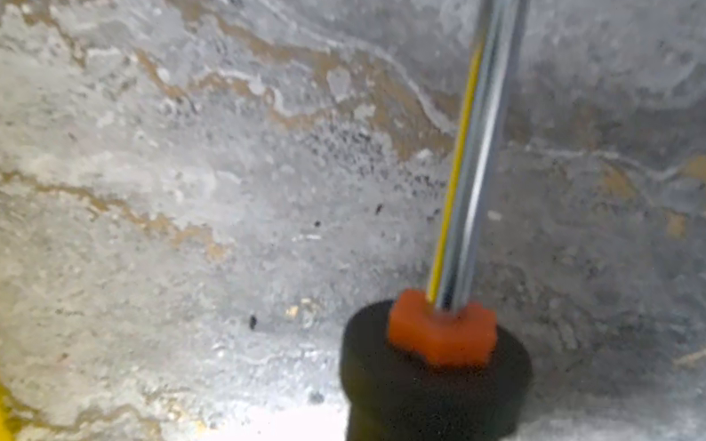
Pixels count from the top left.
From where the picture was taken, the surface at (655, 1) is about 4.0in away.
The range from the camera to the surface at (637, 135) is 4.1in.
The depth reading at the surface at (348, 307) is 4.9in.
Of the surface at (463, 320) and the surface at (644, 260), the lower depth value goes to the surface at (463, 320).
